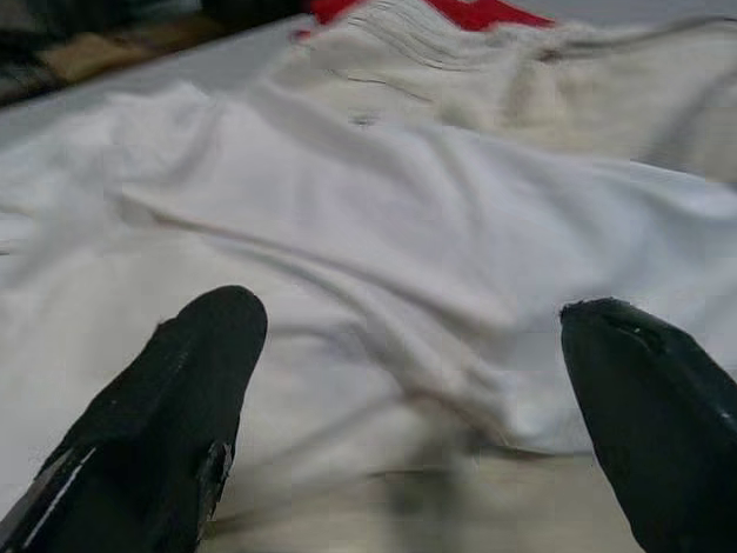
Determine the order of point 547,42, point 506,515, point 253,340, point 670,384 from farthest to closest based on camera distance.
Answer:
1. point 547,42
2. point 506,515
3. point 253,340
4. point 670,384

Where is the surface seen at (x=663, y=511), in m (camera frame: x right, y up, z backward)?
(0.044, -0.035, -0.071)

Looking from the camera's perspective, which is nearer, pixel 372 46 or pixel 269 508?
pixel 269 508

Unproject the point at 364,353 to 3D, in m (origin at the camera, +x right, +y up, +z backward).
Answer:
(-0.001, -0.027, -0.166)

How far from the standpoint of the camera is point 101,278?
0.20m

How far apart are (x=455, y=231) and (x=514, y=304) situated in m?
0.04

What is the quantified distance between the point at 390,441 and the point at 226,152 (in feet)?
0.56

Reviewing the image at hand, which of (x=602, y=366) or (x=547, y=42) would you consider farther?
(x=547, y=42)

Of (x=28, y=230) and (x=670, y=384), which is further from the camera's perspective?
(x=28, y=230)

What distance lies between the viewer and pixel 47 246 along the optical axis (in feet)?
0.86

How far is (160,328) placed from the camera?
7.9 centimetres

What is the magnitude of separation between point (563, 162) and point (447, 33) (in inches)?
7.93

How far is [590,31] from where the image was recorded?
26.9 centimetres

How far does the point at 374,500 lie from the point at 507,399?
2.20 inches

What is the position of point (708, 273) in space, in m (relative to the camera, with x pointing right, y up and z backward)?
(0.115, 0.001, -0.162)

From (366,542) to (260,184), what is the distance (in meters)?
0.15

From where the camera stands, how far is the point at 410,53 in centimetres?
33.3

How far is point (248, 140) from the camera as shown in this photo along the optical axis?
254 millimetres

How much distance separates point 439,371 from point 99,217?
0.22 meters

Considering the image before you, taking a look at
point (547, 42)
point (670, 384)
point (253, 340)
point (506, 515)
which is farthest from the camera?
point (547, 42)

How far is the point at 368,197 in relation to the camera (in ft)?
0.66

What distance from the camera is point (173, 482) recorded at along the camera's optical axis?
0.07 meters

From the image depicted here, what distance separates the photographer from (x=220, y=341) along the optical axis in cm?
8.0
